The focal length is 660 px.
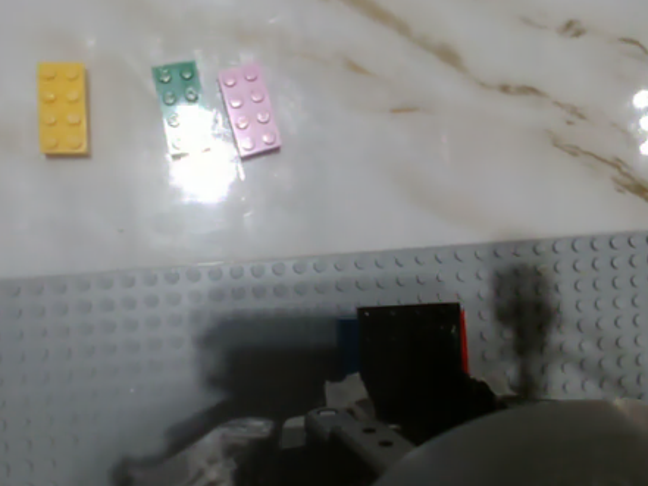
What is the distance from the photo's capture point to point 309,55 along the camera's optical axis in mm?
255

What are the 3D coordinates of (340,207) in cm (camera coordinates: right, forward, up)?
(0.6, 25.7, 1.4)

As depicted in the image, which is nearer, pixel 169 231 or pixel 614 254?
pixel 169 231

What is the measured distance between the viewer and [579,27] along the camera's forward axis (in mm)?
273

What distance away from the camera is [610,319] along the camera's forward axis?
27.4cm

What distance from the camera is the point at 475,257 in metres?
0.27

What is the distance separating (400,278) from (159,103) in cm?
11.3

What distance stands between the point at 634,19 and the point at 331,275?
162 millimetres

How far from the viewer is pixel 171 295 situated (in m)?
0.24

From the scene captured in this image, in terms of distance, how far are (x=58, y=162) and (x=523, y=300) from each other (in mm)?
186

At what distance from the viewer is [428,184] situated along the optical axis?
263 millimetres

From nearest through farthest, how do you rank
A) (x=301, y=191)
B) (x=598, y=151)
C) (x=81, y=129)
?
(x=81, y=129), (x=301, y=191), (x=598, y=151)

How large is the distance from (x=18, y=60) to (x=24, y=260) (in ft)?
0.24

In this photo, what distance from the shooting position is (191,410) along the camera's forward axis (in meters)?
0.25

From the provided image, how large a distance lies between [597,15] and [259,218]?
15.9 cm

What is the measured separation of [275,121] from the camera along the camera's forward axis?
25.1 cm

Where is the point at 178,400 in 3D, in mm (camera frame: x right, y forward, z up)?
(-54, 245, -58)

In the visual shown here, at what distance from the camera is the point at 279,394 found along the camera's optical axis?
0.25 m

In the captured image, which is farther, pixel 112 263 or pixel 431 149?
pixel 431 149

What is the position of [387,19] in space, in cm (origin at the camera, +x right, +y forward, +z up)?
(2.4, 26.0, 8.7)

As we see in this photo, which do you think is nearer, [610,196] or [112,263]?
[112,263]

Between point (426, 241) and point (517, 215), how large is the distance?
3.9cm

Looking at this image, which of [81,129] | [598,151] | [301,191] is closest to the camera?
[81,129]
